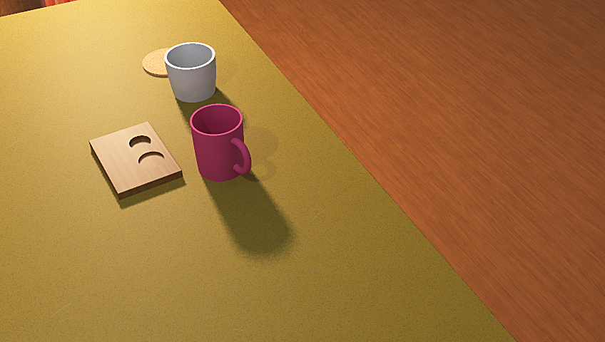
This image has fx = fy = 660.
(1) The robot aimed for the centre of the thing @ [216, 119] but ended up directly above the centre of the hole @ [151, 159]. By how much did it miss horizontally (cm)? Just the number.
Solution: 9.9
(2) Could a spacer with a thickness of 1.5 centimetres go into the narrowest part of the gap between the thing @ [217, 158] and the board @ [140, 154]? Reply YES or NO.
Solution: YES
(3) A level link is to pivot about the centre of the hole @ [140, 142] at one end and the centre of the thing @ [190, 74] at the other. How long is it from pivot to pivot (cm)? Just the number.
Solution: 16.1
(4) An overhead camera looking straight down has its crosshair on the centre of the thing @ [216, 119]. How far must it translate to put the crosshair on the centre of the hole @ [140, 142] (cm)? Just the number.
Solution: 12.9
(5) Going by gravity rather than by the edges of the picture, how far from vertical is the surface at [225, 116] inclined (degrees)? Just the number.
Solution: 0
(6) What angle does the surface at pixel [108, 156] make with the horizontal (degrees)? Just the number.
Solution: 0
